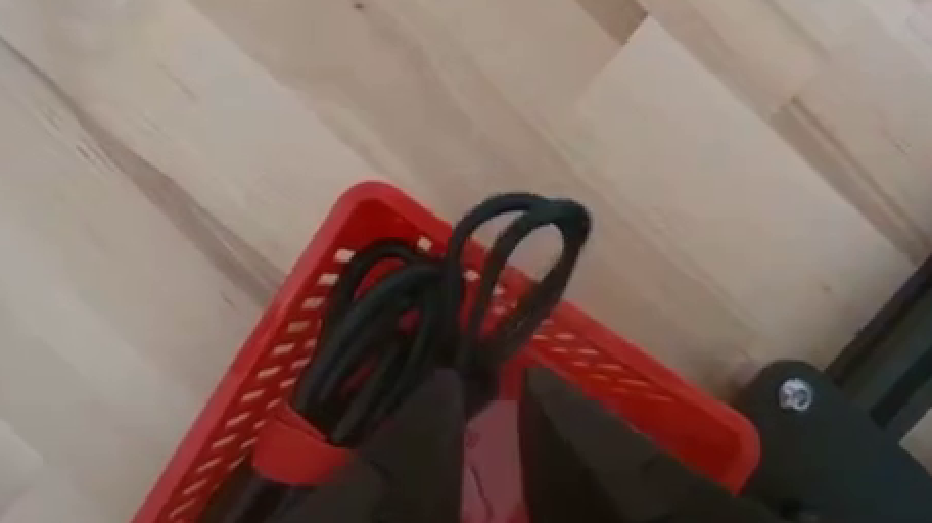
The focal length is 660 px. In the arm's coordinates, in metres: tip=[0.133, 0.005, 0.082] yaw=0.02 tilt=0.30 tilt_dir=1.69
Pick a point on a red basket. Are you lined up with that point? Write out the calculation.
Red basket: at (695, 423)
Going straight down, the gripper lands at: (483, 357)
Offset right in the picture: about 0.053 m
Offset up in the picture: about -0.018 m
Picture right, in the arm's axes = (cos(yaw), sin(yaw)) = (cos(0.02), sin(0.02)) = (1.000, 0.020)
Picture up, in the arm's axes = (-sin(yaw), cos(yaw)) = (-0.020, 1.000)
Move = offset right * picture right + offset up * picture up = 0.053 * (1.000, 0.020) + (-0.018) * (-0.020, 1.000) = (0.053, -0.017) m
Goal = tip + move = (0.133, 0.005) + (0.053, -0.017) = (0.186, -0.012) m
Length of the move = sqrt(0.053^2 + (-0.017)^2) = 0.056 m
Lined up (within 0.02 m)? 0.056 >= 0.02, so no
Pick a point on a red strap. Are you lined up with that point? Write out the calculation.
Red strap: at (297, 460)
Going straight down, the gripper lands at: (483, 357)
Offset right in the picture: about -0.044 m
Offset up in the picture: about -0.028 m
Picture right, in the arm's axes = (cos(yaw), sin(yaw)) = (cos(0.02), sin(0.02)) = (1.000, 0.020)
Picture up, in the arm's axes = (-sin(yaw), cos(yaw)) = (-0.020, 1.000)
Move = offset right * picture right + offset up * picture up = -0.044 * (1.000, 0.020) + (-0.028) * (-0.020, 1.000) = (-0.043, -0.029) m
Goal = tip + move = (0.133, 0.005) + (-0.043, -0.029) = (0.090, -0.024) m
Length of the move = sqrt((-0.043)^2 + (-0.029)^2) = 0.052 m
Lined up (within 0.02 m)? 0.052 >= 0.02, so no
